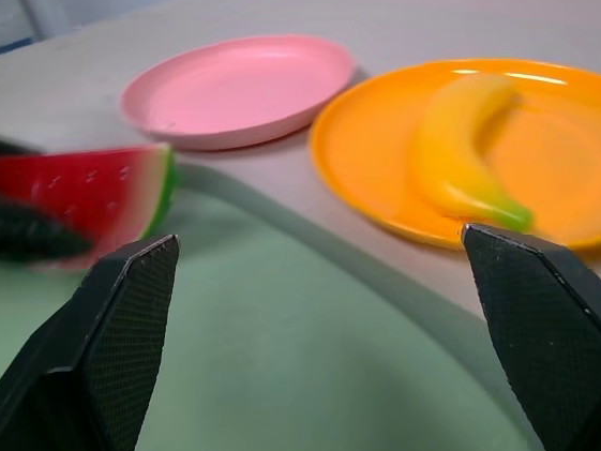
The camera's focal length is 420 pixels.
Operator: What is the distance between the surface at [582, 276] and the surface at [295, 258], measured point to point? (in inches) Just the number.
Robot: 5.7
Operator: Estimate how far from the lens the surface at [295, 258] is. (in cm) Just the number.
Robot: 20.7
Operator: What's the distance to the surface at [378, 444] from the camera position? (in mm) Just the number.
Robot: 137
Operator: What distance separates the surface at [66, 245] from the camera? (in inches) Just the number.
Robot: 7.4
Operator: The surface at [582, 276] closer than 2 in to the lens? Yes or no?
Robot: No.
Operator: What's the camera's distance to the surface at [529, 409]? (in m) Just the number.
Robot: 0.077
